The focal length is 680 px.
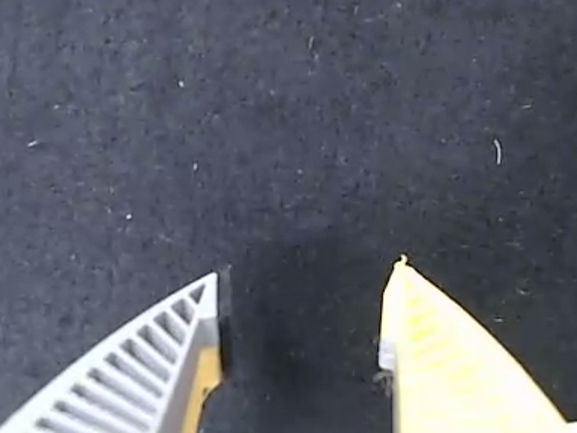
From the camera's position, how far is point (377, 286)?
0.14m

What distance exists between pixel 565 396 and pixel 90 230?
0.345 ft

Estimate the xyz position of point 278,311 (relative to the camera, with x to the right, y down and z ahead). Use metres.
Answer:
(-0.002, 0.020, 0.144)

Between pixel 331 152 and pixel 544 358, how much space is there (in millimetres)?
61

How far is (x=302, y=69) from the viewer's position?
0.15 m

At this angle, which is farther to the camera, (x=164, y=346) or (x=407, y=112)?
(x=407, y=112)

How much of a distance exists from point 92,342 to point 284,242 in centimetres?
4.6

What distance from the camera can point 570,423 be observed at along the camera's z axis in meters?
0.14

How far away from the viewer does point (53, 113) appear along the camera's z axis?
14.8 centimetres

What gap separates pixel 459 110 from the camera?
0.473 feet

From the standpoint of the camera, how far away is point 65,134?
0.484 ft

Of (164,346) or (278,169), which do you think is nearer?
(164,346)

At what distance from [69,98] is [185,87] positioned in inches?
1.01

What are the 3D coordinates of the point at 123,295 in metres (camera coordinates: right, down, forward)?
(-0.035, 0.017, 0.145)

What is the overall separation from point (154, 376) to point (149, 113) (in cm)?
6.6

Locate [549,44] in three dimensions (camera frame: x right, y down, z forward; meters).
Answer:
(0.055, -0.036, 0.144)

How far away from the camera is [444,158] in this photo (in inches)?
5.67

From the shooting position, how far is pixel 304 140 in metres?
0.14

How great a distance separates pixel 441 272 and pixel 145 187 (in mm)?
66

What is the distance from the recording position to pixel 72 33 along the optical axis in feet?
0.49

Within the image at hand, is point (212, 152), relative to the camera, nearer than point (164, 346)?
No
